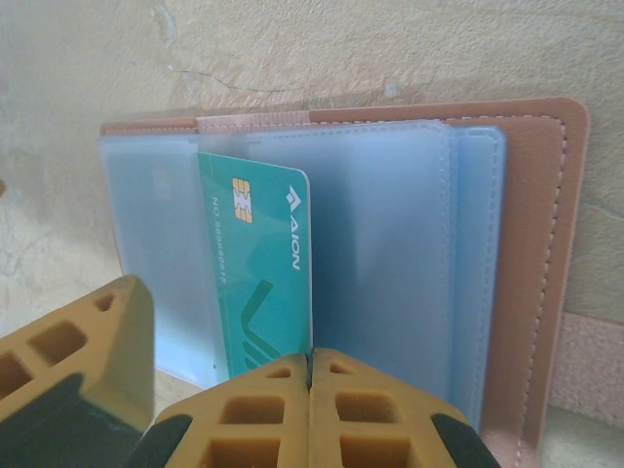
- Compare the depth of the surface at (364, 157) and the surface at (167, 273); which is closer to the camera?
= surface at (364, 157)
- Is the surface at (236, 18) farther from the camera than the surface at (411, 205), or is it the other way around?
= surface at (236, 18)
- How far off is the teal credit card at (258, 263) from whoever took this picture? Report lengths in centimeters. Leave out the unit.
= 9.8
- Depth of the surface at (428, 409) from the viewer? Report lengths in centimeters. Leave out the unit.
= 6.5
- From the teal credit card at (258, 263), how far is the surface at (167, 273)? Report lengths in centimeters. Leave out the unit.
= 6.0
- How far apart, point to point, are the surface at (22, 415) and the surface at (301, 298)? Report lengths in centimeters. Leave out the unit.
= 6.0
- Tell me how far it is between the surface at (364, 157) and the surface at (428, 409). Report lengths in centimeters. Leave out the unit.
= 5.1
- Where along the depth axis is the surface at (301, 298), counting from the camera? Report lengths in centimeters. Leave out the unit.
= 8.9
